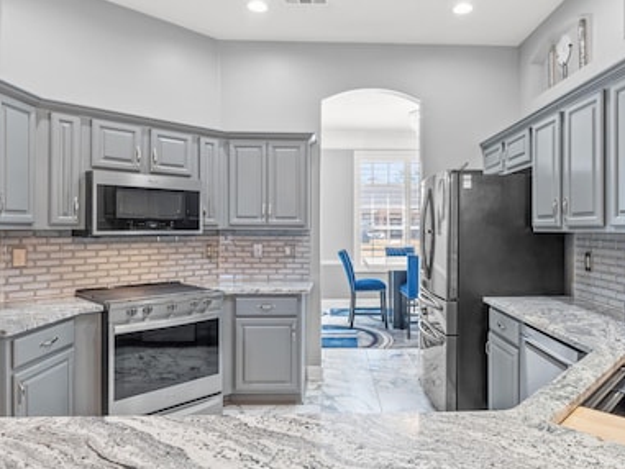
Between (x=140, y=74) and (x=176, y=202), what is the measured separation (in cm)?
106

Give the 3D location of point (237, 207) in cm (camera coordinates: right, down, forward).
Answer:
(-58, -22, 388)

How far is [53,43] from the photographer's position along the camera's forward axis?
3.36 m

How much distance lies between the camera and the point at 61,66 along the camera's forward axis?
341 centimetres

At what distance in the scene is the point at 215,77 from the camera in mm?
4152

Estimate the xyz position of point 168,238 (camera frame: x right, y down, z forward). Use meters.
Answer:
(-1.11, 0.03, 3.93)

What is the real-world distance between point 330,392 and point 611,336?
2.34m

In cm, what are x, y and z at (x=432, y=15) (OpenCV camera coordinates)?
(90, -164, 353)

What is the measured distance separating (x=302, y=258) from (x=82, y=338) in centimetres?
173

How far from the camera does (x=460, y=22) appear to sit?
142 inches

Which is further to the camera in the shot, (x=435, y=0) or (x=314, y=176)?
(x=314, y=176)

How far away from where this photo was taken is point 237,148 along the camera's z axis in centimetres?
388

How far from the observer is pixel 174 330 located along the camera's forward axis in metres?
3.28

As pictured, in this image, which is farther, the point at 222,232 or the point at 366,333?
the point at 366,333

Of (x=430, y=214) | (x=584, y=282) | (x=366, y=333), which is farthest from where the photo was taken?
(x=366, y=333)

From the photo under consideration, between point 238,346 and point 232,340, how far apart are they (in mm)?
67

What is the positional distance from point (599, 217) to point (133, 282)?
3.12 meters

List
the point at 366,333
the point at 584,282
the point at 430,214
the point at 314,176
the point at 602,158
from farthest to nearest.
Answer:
1. the point at 366,333
2. the point at 314,176
3. the point at 430,214
4. the point at 584,282
5. the point at 602,158

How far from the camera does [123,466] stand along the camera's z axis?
87cm

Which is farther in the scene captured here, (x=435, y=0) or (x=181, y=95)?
(x=181, y=95)

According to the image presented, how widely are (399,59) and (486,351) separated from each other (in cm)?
252

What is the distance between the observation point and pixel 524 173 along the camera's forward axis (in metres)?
3.26

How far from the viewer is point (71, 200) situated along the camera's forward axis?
3.21 meters
